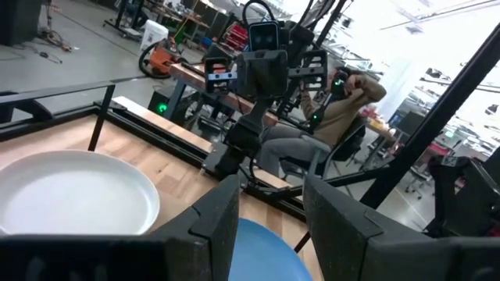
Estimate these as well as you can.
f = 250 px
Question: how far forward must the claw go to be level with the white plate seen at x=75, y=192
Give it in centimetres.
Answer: Approx. 20 centimetres.

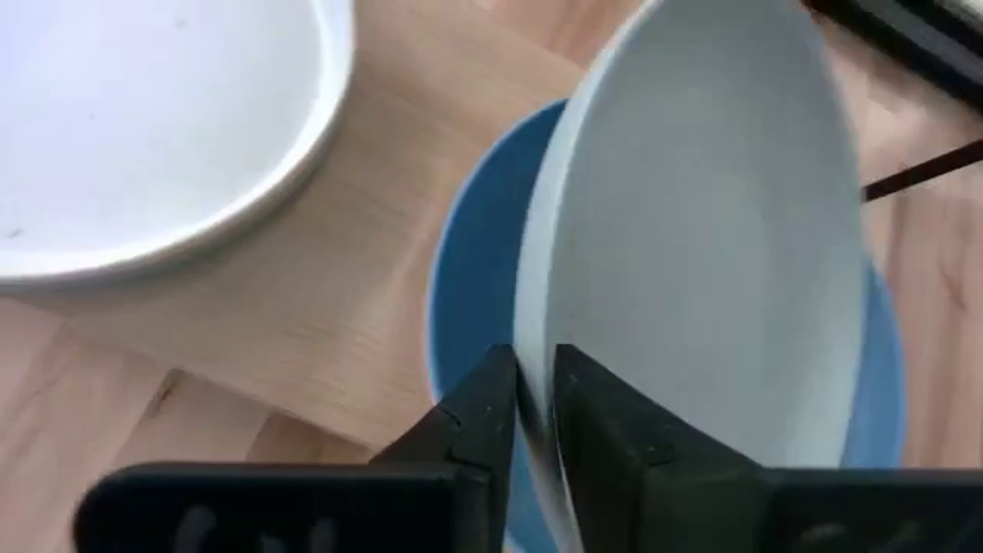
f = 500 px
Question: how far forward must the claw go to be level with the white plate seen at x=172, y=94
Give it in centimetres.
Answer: Approx. 9 centimetres.

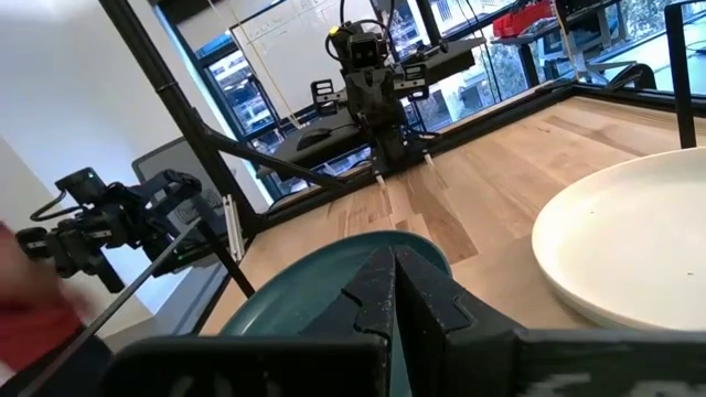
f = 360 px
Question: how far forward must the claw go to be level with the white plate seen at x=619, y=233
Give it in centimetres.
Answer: Approx. 15 centimetres.

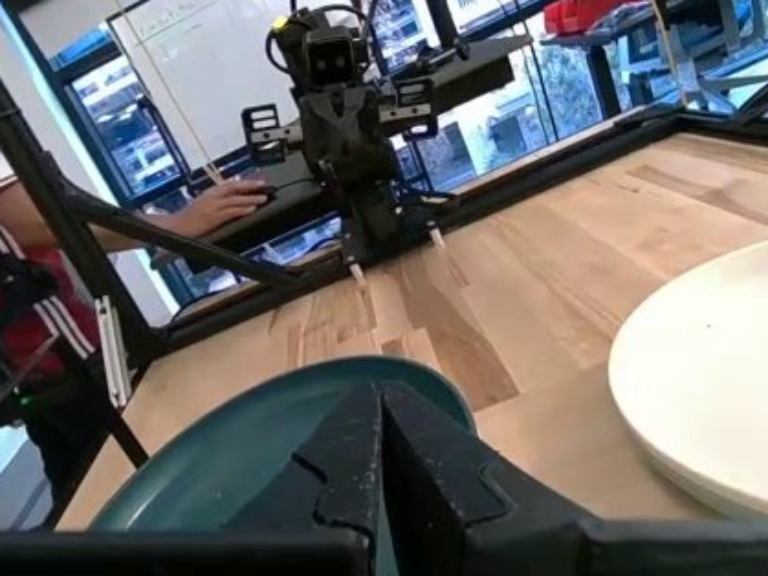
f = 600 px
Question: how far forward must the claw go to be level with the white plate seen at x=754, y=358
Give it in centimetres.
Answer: Approx. 15 centimetres.

